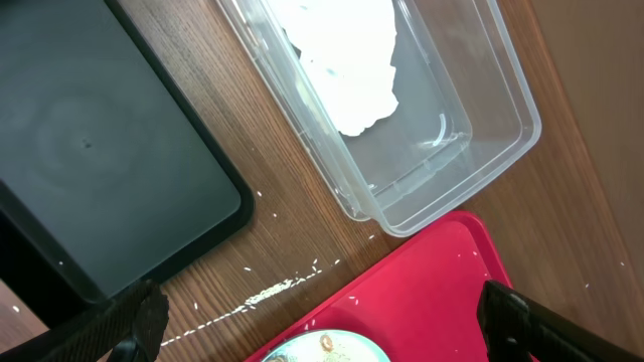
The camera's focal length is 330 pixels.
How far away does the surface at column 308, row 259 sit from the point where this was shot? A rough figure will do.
14 in
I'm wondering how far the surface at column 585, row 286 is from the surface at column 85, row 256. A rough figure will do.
25 in
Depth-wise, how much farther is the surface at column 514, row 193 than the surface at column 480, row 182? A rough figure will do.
6 in
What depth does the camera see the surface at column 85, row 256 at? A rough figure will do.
11 in
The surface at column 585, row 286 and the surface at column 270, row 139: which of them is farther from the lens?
the surface at column 585, row 286
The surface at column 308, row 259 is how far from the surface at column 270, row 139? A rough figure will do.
5 in
